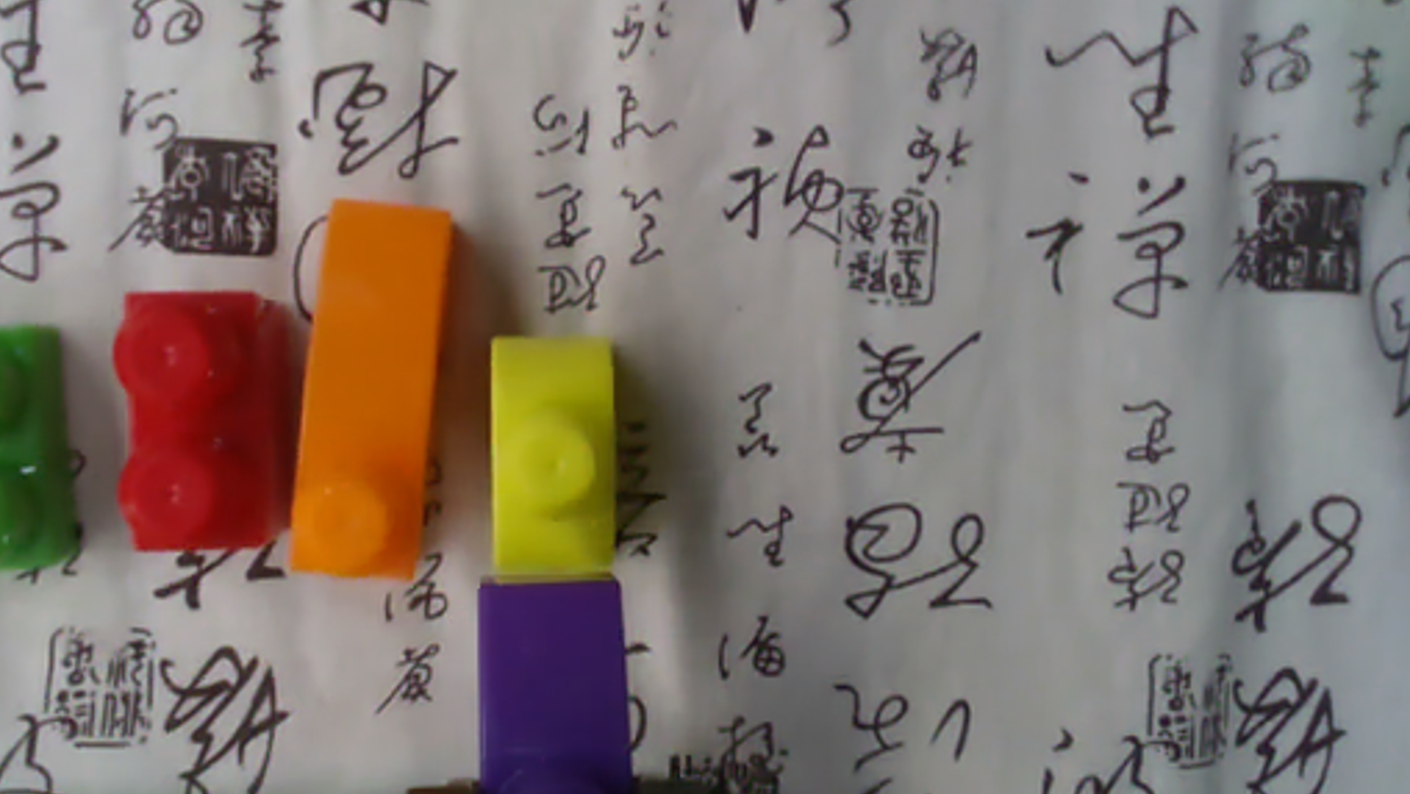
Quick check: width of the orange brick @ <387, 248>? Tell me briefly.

To grasp the orange brick @ <387, 248>, the gripper must open about 30 mm.

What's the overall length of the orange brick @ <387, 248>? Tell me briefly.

The object referred to as the orange brick @ <387, 248> is roughly 95 mm long.

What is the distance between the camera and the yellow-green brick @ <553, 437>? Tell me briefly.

The z-distance from the camera to the yellow-green brick @ <553, 437> is 287 mm.

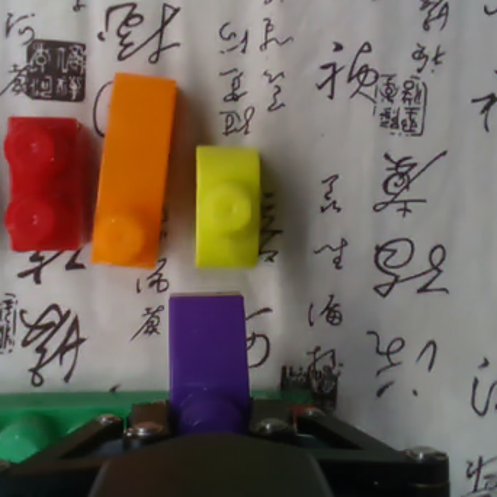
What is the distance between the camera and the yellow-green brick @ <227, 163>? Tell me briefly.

The z-distance from the camera to the yellow-green brick @ <227, 163> is 312 mm.

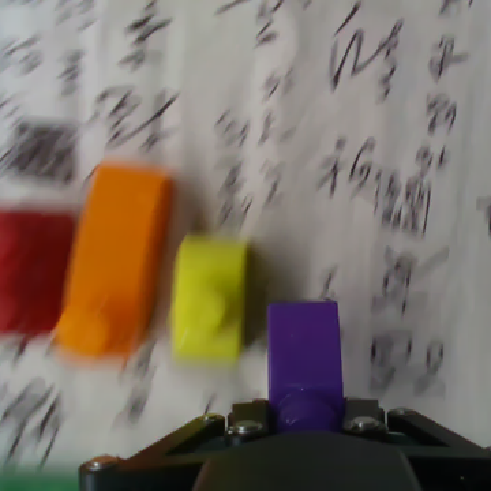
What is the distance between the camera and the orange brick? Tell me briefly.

The z-distance from the camera to the orange brick is 283 mm.

